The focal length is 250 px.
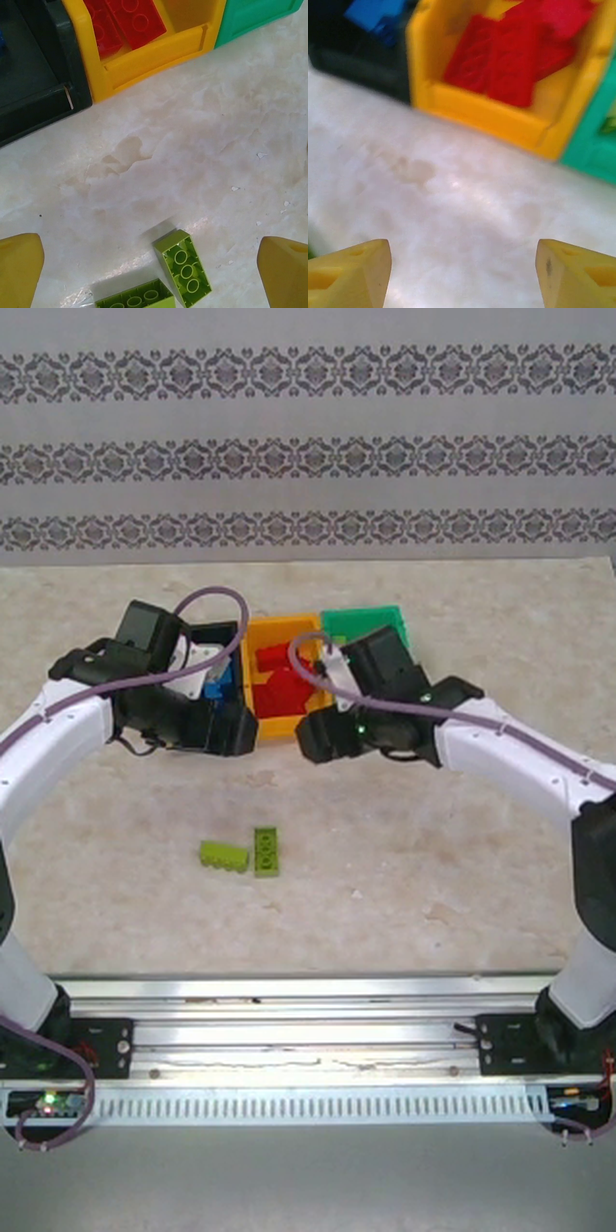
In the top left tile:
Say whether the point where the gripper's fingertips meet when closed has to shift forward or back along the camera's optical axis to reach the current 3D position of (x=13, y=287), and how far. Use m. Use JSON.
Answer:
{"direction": "back", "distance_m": 0.019}

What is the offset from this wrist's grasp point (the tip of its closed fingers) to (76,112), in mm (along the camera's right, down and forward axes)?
(-55, -65, 88)

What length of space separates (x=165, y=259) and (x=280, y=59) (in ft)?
0.86

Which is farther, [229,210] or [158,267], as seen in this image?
[229,210]

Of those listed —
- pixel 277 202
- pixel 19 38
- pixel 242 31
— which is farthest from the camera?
pixel 277 202

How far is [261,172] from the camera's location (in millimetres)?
292

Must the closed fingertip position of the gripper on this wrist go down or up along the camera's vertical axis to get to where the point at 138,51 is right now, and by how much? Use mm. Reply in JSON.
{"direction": "up", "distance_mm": 109}

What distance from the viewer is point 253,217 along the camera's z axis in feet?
0.94

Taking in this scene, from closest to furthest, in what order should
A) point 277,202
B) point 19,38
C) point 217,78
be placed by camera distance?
point 19,38, point 217,78, point 277,202

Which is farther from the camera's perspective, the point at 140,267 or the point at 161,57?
the point at 140,267

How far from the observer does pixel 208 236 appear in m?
0.27

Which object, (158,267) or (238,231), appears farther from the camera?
(238,231)

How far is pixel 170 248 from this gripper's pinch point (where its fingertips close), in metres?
0.14

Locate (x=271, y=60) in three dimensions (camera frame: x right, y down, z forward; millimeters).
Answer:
(137, -109, 296)

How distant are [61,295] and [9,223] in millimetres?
76

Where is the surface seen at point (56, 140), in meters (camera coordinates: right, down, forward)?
(-0.080, -0.011, 0.206)

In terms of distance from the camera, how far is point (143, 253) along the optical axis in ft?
0.78

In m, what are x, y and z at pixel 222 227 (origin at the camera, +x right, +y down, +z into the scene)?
(0.074, 0.079, 0.272)

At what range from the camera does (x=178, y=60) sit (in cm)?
21.0

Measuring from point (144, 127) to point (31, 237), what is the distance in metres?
0.16

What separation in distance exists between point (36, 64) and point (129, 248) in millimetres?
176

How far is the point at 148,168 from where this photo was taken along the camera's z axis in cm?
23.8

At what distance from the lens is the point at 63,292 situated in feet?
0.69

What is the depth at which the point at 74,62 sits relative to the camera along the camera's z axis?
150mm

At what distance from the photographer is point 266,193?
11.64 inches

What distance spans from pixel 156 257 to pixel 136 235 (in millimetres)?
32

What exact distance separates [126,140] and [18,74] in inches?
3.97
